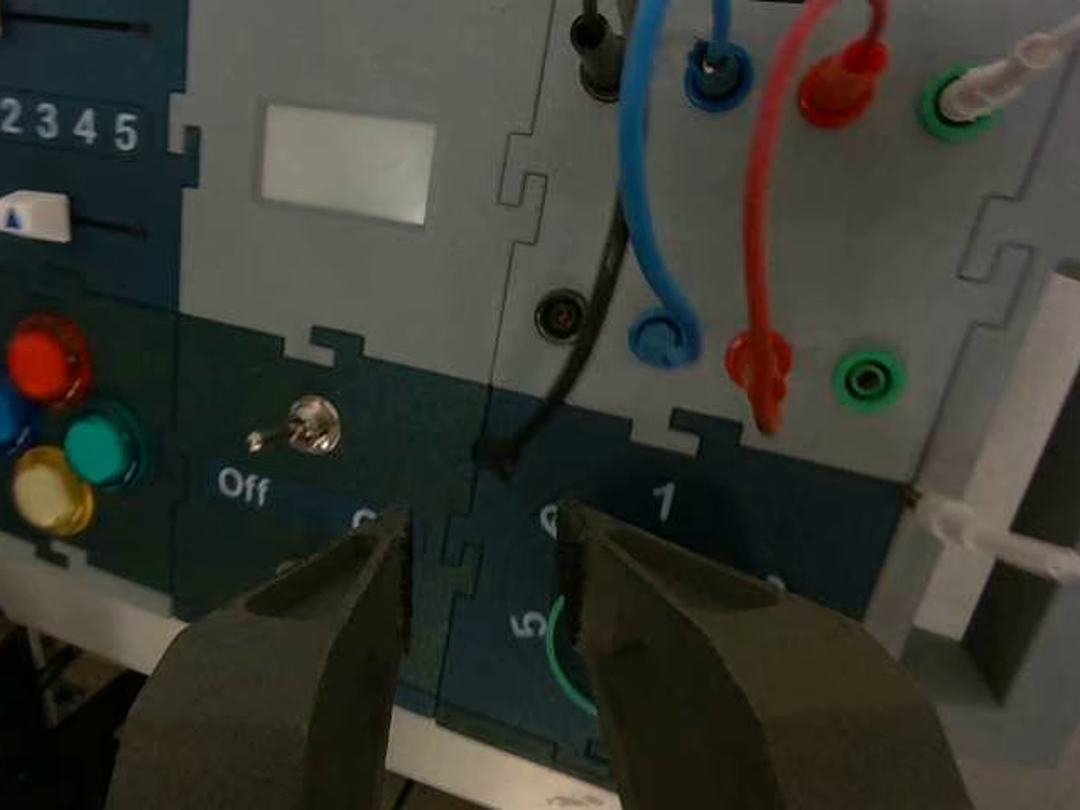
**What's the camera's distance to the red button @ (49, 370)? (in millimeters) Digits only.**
227

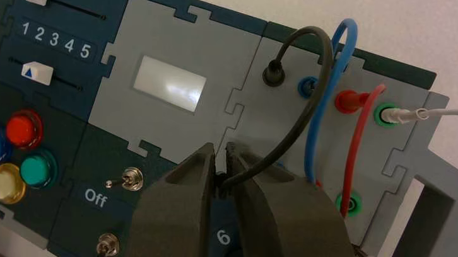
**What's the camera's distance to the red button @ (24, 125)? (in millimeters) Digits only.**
202

